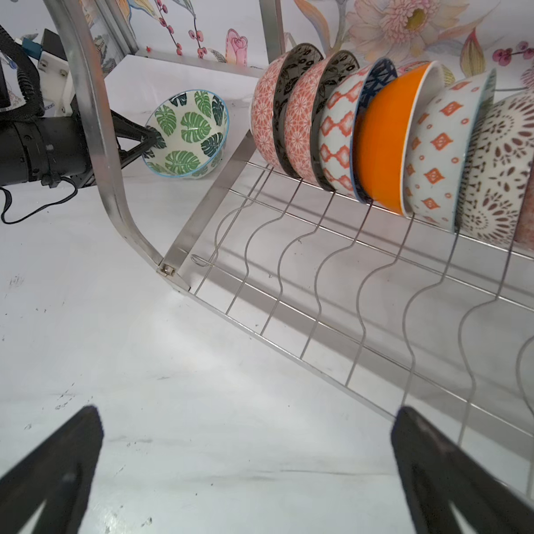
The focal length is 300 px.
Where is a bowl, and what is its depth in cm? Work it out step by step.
Location: (188, 121)
Edge pixels: (182, 177), (190, 90)
Span in the image = √((190 − 182)² + (177 − 90)²) = 87 px
Real span ≈ 11.4 cm
Distance from the camera = focal length × real span ÷ span in the image = 300 × 11.4 ÷ 87 = 39.3 cm
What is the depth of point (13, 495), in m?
0.06
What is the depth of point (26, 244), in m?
0.43
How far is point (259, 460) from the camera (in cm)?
25.6
